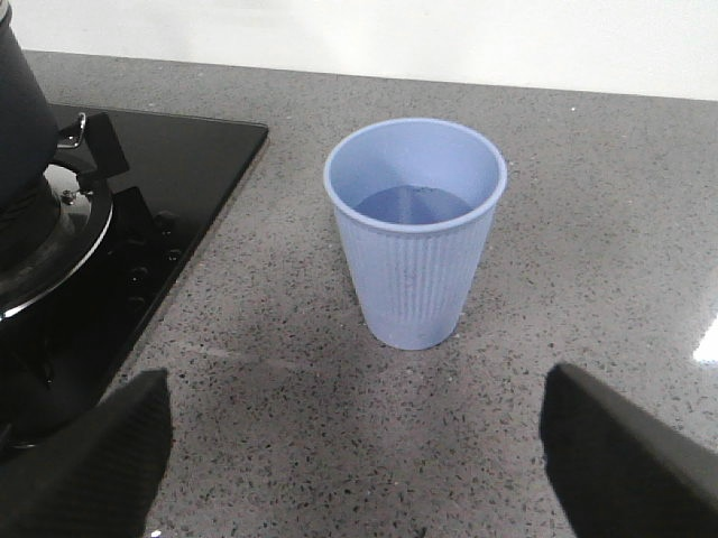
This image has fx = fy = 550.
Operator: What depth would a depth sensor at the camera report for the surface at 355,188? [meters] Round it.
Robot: 0.27m
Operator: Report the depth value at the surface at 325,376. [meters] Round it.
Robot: 0.30m
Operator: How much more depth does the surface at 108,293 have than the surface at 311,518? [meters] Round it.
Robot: 0.09m
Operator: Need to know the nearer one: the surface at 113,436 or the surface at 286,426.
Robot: the surface at 113,436
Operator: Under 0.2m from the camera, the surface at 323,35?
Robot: no
